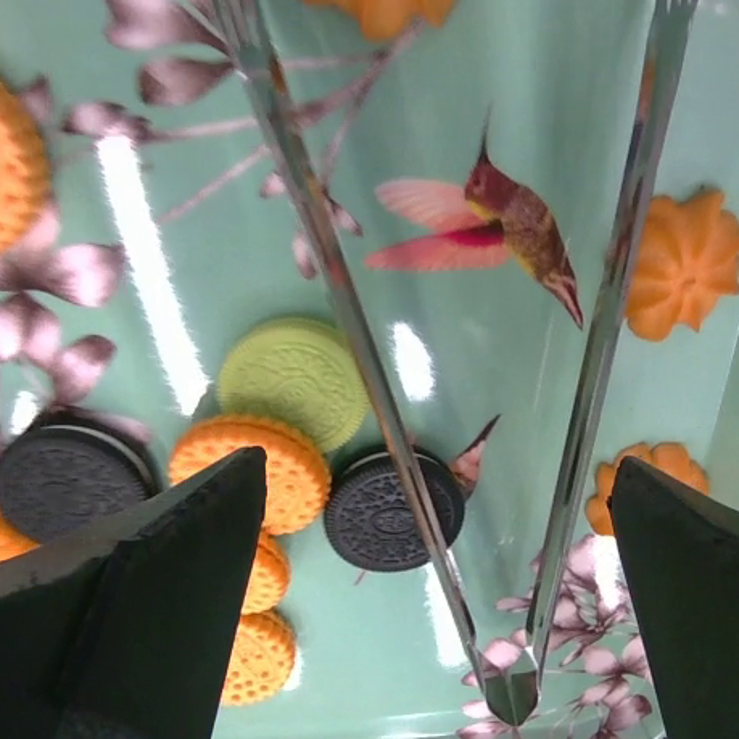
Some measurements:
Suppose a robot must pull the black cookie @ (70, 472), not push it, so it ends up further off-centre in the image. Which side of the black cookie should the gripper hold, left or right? left
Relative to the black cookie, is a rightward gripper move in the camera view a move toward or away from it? away from
